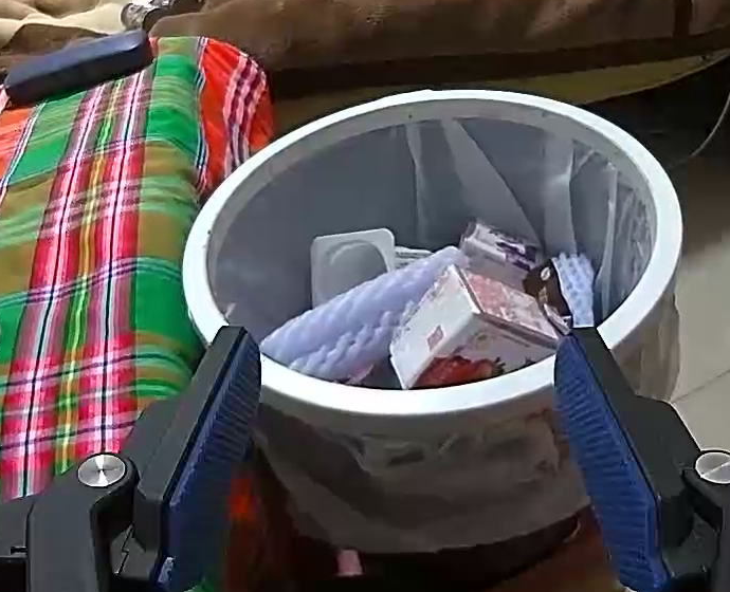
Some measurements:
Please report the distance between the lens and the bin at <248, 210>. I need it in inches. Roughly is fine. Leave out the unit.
14
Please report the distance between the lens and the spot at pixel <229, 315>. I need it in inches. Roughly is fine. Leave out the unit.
13
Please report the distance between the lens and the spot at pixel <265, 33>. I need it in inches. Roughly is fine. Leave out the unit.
29
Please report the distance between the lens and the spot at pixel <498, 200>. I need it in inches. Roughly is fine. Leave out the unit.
16
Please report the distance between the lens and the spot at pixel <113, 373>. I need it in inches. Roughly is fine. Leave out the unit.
10
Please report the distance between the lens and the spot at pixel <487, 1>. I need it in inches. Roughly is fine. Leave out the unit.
30
